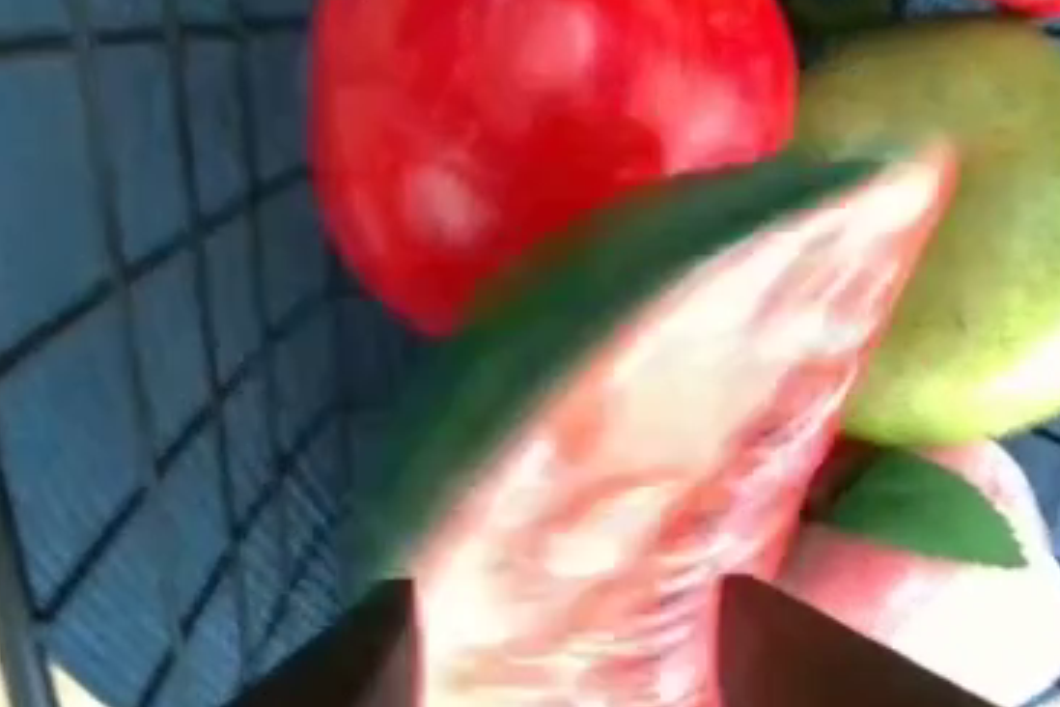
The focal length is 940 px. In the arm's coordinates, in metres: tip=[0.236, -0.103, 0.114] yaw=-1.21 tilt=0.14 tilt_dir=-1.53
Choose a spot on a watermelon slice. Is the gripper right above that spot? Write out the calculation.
Watermelon slice: pixel (612, 436)
Going straight down, the gripper lands at: (565, 564)
Error right in the picture ≈ 0.004 m
Error up in the picture ≈ 0.018 m
Picture right, in the arm's axes = (cos(yaw), sin(yaw)) = (cos(-1.21), sin(-1.21)) = (0.353, -0.936)
Picture up, in the arm's axes = (-sin(yaw), cos(yaw)) = (0.936, 0.353)
Move = error right × picture right + error up × picture up = 0.004 × (0.353, -0.936) + 0.018 × (0.936, 0.353) = (0.018, 0.003) m
New position = tip + move = (0.236, -0.103) + (0.018, 0.003) = (0.254, -0.100) m
Distance to move = √(0.018² + 0.003²) = 0.018 m
Lined up (within 0.02 m)? 0.018 < 0.02, so yes
